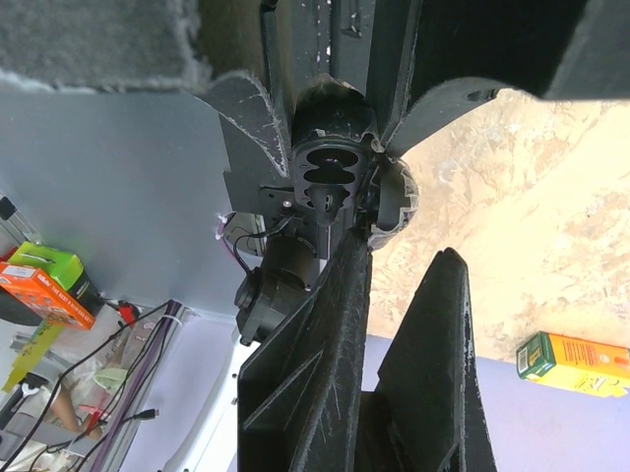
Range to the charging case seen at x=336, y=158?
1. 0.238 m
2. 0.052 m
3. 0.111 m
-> 3. 0.111 m
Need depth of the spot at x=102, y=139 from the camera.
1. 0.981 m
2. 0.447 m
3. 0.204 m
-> 2. 0.447 m
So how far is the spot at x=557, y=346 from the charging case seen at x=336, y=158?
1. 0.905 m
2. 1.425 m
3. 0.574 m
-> 3. 0.574 m
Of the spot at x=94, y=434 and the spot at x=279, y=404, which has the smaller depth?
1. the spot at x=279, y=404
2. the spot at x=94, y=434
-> 1. the spot at x=279, y=404
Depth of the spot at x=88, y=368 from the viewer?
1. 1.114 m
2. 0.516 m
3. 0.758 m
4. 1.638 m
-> 3. 0.758 m
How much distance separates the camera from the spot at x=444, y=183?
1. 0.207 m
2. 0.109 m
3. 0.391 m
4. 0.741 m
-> 3. 0.391 m
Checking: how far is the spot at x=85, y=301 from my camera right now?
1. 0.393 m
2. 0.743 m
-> 2. 0.743 m
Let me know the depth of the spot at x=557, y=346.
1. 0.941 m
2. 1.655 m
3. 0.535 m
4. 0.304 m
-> 3. 0.535 m
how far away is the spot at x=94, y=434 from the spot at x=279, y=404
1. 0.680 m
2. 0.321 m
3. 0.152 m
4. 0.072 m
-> 1. 0.680 m
